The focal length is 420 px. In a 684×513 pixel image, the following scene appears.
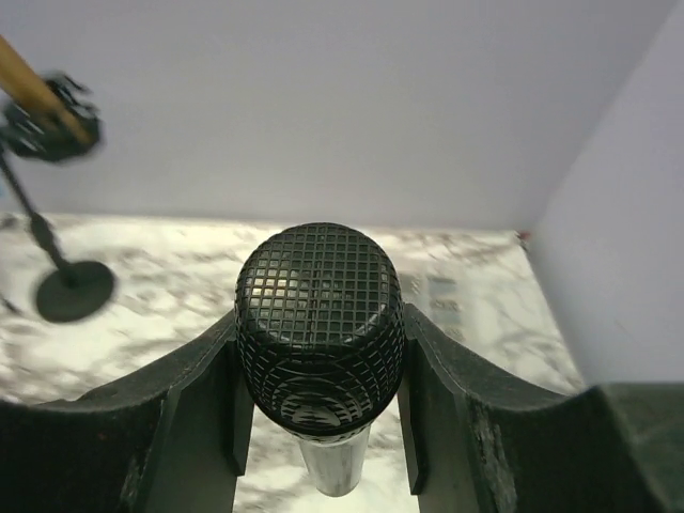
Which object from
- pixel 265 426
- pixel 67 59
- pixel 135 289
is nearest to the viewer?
pixel 265 426

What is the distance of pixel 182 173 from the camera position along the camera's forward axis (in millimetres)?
674

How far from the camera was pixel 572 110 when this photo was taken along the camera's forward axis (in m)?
0.622

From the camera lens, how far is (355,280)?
0.090 meters

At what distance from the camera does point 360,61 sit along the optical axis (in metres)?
0.552

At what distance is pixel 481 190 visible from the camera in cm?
73.7

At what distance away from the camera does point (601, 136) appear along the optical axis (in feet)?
2.097

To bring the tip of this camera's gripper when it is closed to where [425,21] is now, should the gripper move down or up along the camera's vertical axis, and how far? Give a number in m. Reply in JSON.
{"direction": "up", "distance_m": 0.315}

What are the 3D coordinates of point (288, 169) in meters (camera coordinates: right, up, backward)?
(-0.092, 0.144, -0.679)

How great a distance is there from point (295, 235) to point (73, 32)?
1.920ft

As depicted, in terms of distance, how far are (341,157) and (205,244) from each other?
0.885ft

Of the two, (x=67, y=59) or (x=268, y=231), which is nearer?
(x=67, y=59)

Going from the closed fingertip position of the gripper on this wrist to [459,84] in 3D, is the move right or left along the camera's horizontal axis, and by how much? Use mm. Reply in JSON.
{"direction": "right", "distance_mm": 166}

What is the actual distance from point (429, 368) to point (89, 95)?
655 mm

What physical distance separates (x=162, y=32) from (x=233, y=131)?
0.505 ft

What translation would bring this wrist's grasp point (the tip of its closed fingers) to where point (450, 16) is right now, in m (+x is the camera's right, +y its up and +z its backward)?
(0.137, 0.319, -0.365)

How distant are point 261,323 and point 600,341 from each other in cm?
69.0

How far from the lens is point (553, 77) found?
1.904 ft

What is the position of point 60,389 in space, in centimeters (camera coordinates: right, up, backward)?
(-36.0, -16.5, -52.5)

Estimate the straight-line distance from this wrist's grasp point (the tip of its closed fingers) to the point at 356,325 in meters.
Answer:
0.066

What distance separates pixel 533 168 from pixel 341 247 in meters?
0.702

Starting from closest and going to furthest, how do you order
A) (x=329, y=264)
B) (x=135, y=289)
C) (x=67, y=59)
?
(x=329, y=264) < (x=67, y=59) < (x=135, y=289)

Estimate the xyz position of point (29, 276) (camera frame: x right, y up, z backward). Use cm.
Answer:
(-47.7, -2.6, -62.7)

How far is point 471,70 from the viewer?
22.36 inches

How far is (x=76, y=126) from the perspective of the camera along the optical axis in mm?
423

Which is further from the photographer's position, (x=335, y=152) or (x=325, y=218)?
(x=325, y=218)

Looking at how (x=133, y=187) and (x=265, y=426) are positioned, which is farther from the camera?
(x=133, y=187)
